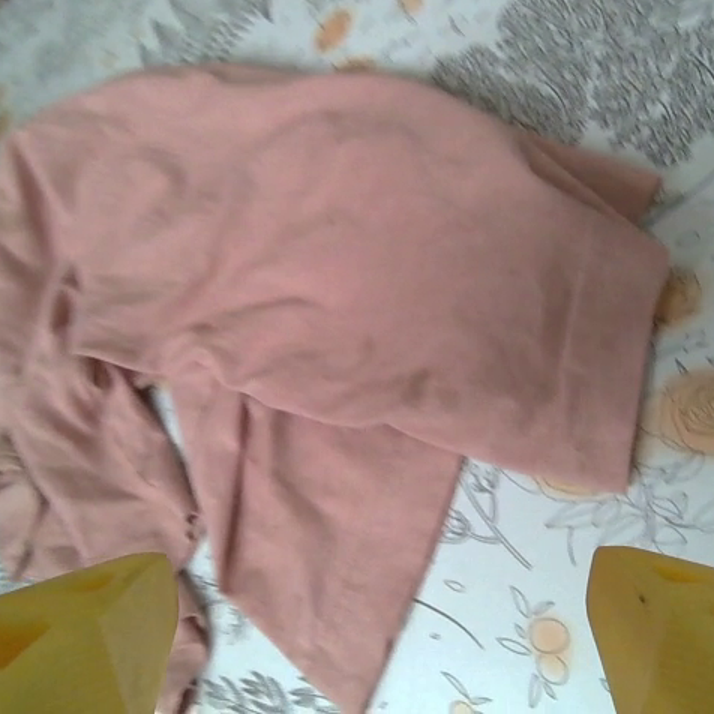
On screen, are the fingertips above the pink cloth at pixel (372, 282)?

no

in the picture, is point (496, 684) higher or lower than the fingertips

lower

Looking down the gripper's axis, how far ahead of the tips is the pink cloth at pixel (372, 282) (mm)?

158 mm

